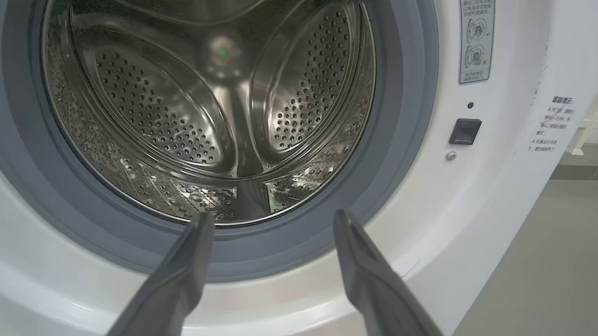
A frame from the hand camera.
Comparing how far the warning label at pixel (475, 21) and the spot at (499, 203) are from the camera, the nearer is the warning label at pixel (475, 21).
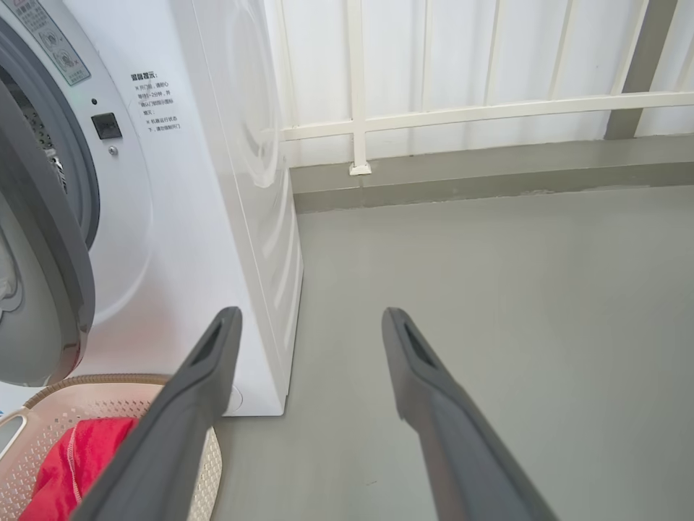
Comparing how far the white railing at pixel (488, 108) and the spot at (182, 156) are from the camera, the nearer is the spot at (182, 156).
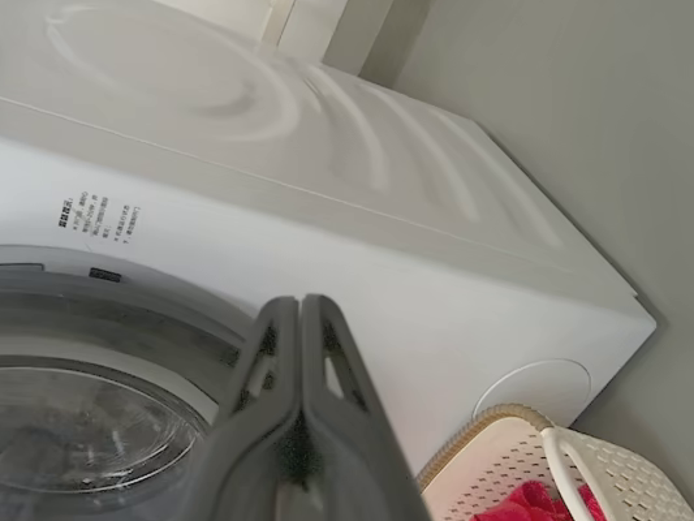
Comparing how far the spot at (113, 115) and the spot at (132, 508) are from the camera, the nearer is the spot at (113, 115).
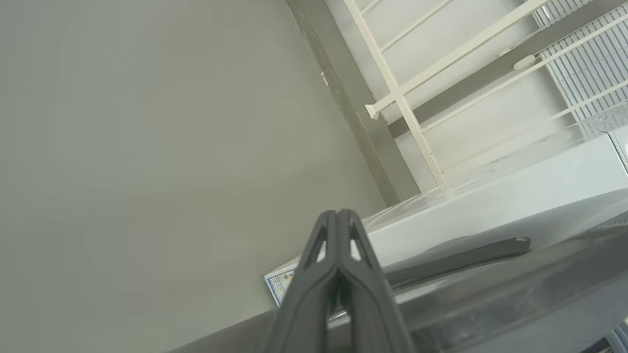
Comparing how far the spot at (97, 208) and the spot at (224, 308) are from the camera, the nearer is the spot at (97, 208).
